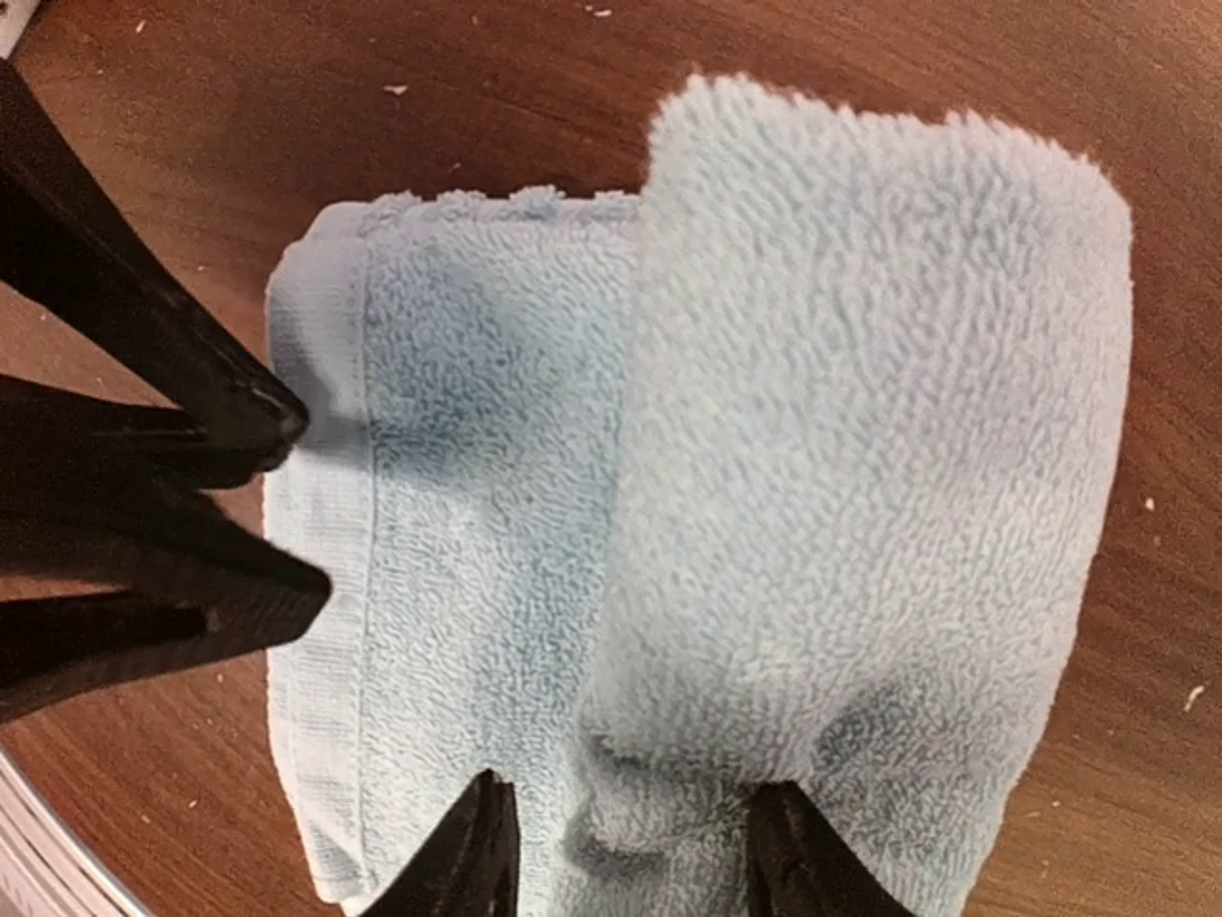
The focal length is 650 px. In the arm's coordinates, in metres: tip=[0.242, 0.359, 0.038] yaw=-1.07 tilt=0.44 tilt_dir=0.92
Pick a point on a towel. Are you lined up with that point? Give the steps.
Towel: pixel (697, 488)
Going straight down, the gripper lands at: (631, 801)
Error right in the image: about 0.012 m
Error up in the image: about 0.051 m
Image right, in the arm's axes = (cos(yaw), sin(yaw)) = (cos(-1.07), sin(-1.07)) = (0.480, -0.877)
Image up, in the arm's axes = (-sin(yaw), cos(yaw)) = (0.877, 0.480)
Move = error right * image right + error up * image up = 0.012 * (0.480, -0.877) + 0.051 * (0.877, 0.480) = (0.050, 0.014) m
New position = tip + move = (0.242, 0.359) + (0.050, 0.014) = (0.292, 0.373) m
Length of the move = sqrt(0.050^2 + 0.014^2) = 0.052 m
Lined up (within 0.02 m)? 0.052 >= 0.02, so no
